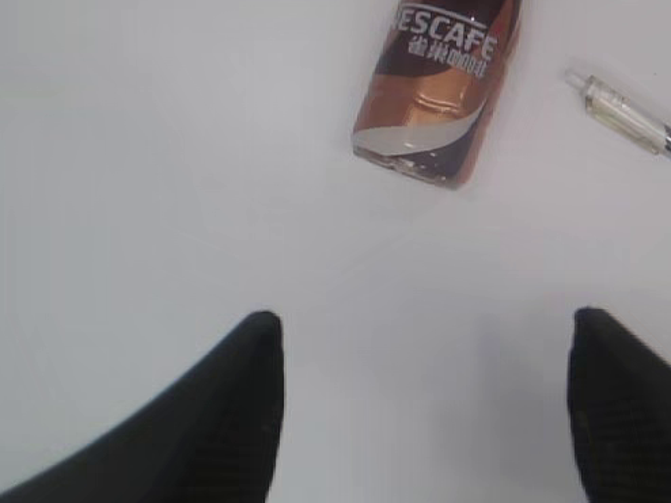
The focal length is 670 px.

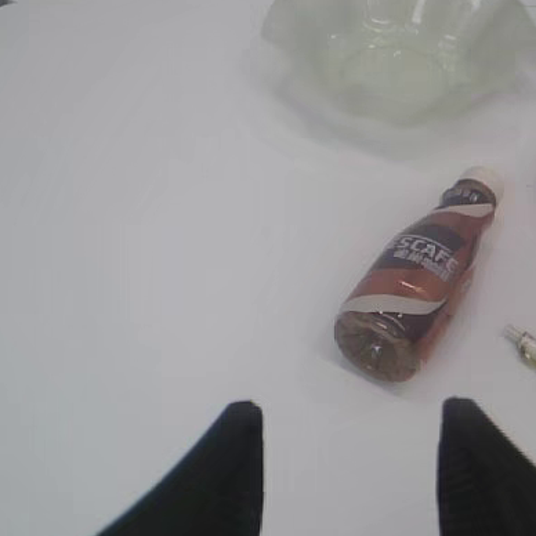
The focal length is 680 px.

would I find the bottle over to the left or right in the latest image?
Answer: right
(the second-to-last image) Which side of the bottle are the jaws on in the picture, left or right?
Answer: left
